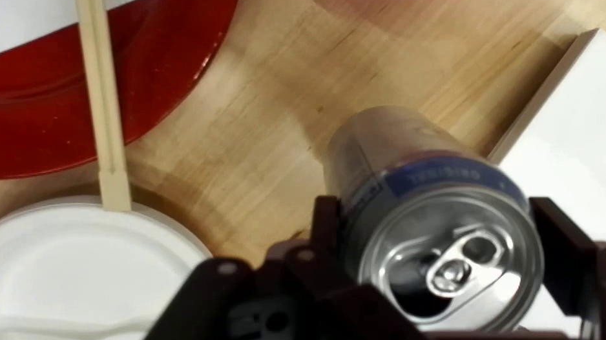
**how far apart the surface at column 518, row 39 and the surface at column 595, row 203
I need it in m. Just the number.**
0.108

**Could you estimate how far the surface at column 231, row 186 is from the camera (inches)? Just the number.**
11.3

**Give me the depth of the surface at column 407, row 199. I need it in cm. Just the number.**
13.2

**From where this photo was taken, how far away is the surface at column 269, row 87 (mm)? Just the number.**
270

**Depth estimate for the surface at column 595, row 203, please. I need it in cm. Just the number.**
26.6

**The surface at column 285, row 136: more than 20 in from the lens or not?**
no

